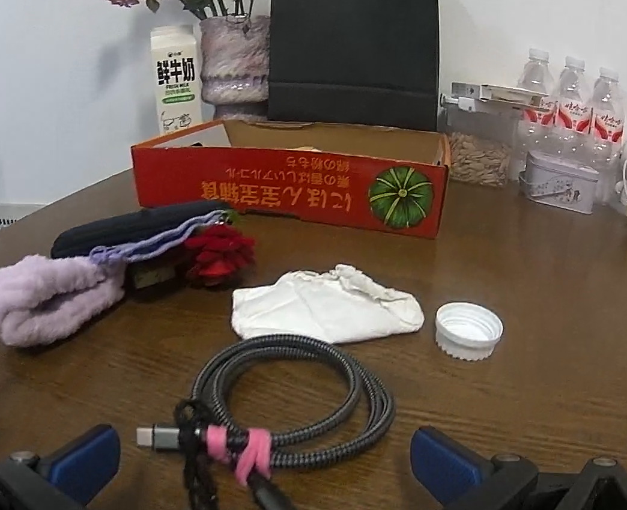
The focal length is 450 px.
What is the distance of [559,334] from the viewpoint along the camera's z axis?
27.2cm

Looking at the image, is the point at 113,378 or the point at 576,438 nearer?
the point at 576,438

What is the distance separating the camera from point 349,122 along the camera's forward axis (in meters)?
0.647

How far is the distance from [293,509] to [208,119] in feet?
2.301

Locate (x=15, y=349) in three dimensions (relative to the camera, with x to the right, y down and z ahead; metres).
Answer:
(-0.190, 0.055, 0.235)

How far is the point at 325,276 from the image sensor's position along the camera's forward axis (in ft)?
1.013

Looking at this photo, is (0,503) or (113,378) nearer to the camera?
(0,503)

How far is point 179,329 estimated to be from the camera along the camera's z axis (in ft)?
0.859

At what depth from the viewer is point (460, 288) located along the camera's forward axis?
0.326 metres

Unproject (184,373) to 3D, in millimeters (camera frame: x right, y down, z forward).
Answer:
(-68, 62, 223)

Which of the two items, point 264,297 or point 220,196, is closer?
point 264,297

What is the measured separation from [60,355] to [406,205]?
1.010 ft

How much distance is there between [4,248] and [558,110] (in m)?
0.762

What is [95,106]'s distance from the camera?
898mm

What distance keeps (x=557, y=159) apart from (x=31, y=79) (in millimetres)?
1151

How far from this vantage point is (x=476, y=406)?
207 millimetres

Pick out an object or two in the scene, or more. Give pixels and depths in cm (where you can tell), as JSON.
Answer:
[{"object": "white cloth", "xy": [325, 304], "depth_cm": 27.0}, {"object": "coiled cable", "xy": [296, 402]}]

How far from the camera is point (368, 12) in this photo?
0.577 meters
